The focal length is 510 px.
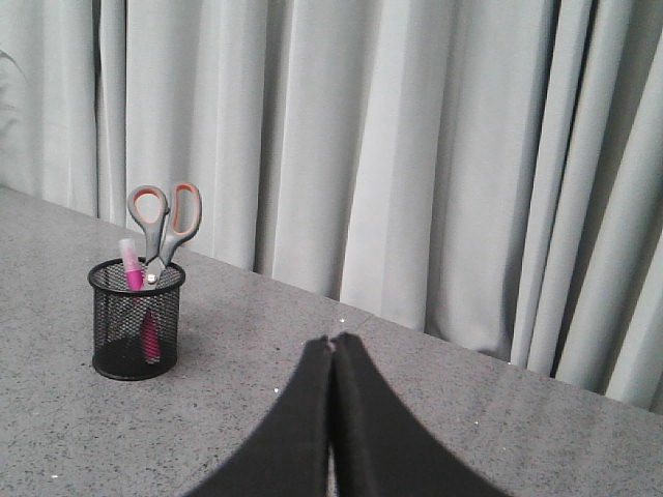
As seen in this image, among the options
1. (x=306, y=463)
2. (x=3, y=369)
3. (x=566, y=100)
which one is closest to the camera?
(x=306, y=463)

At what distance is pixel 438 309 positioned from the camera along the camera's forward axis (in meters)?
0.716

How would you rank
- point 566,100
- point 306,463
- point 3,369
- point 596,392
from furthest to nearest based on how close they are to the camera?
point 596,392 > point 566,100 > point 3,369 > point 306,463

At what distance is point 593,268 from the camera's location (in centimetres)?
60.1

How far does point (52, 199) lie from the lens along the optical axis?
0.974m

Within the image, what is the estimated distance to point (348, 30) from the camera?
67.1 cm

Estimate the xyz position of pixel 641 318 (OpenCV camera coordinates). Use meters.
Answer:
(0.347, 0.091, 0.580)

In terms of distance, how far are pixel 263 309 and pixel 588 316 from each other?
0.401 m

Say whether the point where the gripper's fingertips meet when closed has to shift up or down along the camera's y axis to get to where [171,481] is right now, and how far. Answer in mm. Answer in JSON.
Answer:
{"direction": "down", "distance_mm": 153}

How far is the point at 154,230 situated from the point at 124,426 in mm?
194

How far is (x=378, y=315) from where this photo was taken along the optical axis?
707 millimetres

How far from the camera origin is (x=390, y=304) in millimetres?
696

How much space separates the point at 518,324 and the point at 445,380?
131 mm

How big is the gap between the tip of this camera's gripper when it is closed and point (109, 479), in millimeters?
345

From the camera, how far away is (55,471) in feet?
1.245

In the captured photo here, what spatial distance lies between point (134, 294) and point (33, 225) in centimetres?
49.2

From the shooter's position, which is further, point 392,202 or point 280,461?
point 392,202

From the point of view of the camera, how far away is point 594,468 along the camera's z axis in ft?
1.553

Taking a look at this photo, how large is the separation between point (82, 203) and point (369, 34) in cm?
60.2

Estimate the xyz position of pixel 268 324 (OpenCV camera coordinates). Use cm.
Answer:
(-8.4, 10.9, 63.7)

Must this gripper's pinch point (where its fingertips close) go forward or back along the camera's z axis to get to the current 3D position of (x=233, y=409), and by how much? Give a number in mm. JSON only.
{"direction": "forward", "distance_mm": 359}

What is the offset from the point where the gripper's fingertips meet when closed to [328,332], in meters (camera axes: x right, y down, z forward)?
(-0.009, 0.088, 0.521)

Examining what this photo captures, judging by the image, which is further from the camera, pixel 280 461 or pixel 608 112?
pixel 608 112

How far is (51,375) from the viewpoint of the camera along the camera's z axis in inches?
19.06

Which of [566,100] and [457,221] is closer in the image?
[566,100]

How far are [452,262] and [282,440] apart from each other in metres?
0.644

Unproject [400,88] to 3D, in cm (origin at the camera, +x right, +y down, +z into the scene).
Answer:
(8.0, -18.3, 62.5)
